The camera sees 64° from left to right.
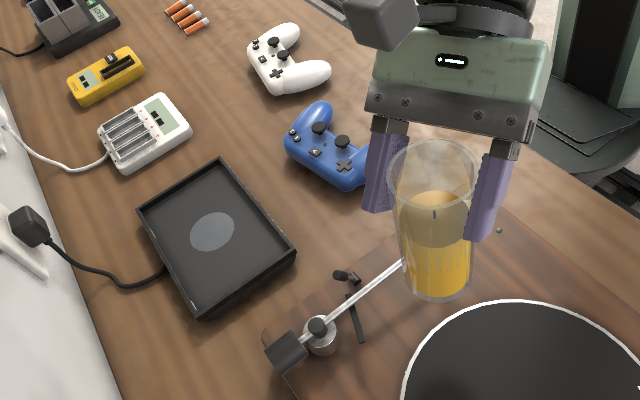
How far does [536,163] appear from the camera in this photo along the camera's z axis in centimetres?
61.9

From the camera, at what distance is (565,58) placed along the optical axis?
137.2cm

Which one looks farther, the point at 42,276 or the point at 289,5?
the point at 289,5

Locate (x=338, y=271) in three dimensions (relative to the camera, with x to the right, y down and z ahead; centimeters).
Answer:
(1.8, 6.8, 48.7)

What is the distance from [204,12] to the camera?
1.008 metres

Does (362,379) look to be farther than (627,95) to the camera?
No

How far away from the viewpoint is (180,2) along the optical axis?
102.8 centimetres

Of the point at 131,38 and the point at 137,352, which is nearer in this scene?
the point at 137,352

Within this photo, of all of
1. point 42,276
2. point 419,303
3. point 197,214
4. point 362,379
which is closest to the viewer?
point 362,379

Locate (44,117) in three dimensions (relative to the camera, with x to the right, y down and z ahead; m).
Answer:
(-0.492, -0.147, 0.909)

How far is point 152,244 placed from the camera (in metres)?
0.675

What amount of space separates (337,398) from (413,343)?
0.084 m

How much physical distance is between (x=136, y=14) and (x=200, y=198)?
583mm

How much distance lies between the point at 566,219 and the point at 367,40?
0.426 m

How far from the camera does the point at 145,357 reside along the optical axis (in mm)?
576

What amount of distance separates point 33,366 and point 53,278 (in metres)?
0.196

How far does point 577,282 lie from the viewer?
0.464 meters

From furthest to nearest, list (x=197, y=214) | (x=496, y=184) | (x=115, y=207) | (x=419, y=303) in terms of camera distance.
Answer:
(x=115, y=207) → (x=197, y=214) → (x=419, y=303) → (x=496, y=184)

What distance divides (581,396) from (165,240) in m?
0.489

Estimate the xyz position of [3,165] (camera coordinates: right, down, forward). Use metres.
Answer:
(-0.432, -0.047, 0.694)

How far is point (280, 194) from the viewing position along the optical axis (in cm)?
67.9

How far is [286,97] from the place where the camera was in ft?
2.612

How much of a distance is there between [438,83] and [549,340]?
0.257 m
